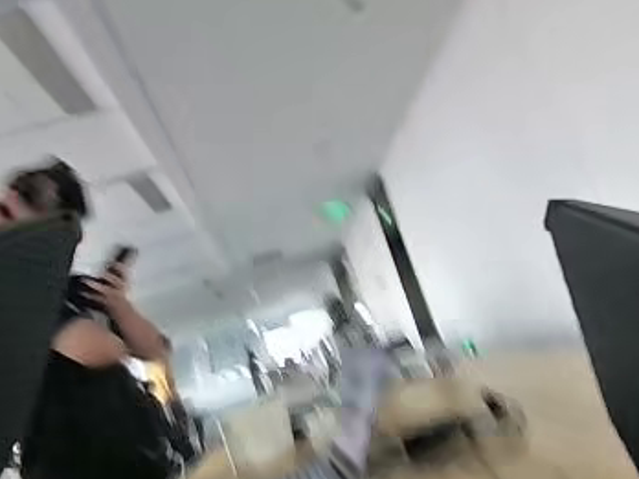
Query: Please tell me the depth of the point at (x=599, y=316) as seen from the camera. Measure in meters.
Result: about 0.087 m
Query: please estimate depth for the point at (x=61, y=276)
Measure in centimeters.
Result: about 8.9 cm
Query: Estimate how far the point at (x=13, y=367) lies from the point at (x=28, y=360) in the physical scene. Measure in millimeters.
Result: about 4 mm
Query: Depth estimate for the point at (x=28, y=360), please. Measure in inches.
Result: about 3.1 in
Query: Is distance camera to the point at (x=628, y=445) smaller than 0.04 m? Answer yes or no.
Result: no
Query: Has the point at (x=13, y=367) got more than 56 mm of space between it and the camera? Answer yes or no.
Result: yes
